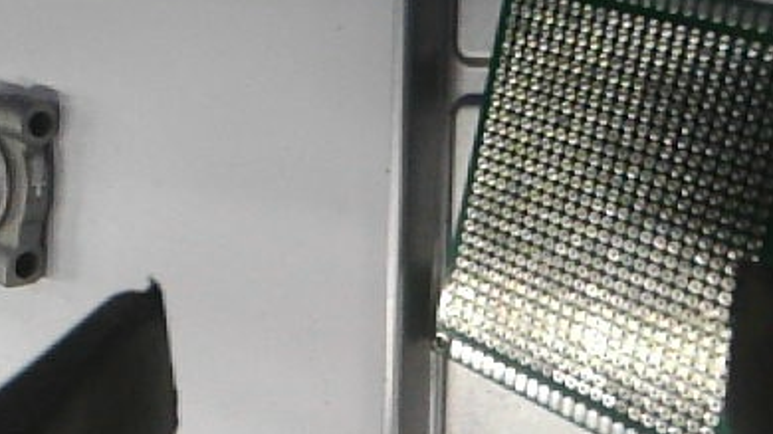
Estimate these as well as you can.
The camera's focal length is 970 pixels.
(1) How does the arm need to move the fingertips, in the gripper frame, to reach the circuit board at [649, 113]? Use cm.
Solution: right 3.4cm, up 0.7cm and forward 5.8cm
